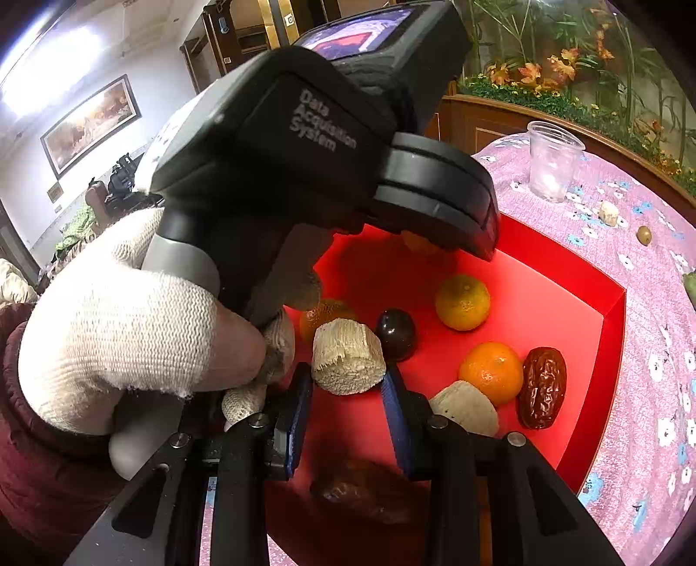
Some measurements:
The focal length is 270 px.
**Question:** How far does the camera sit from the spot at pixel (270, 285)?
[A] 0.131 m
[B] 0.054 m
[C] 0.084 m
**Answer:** C

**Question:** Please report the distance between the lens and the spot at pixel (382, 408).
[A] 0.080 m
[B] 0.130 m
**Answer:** B

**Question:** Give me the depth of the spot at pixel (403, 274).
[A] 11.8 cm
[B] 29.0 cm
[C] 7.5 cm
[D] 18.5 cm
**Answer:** D

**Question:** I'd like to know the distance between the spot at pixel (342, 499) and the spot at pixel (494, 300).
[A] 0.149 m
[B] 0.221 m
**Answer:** A

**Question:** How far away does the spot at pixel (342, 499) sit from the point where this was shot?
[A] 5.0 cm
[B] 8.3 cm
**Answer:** B

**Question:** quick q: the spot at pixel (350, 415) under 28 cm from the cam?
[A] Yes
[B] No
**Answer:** A

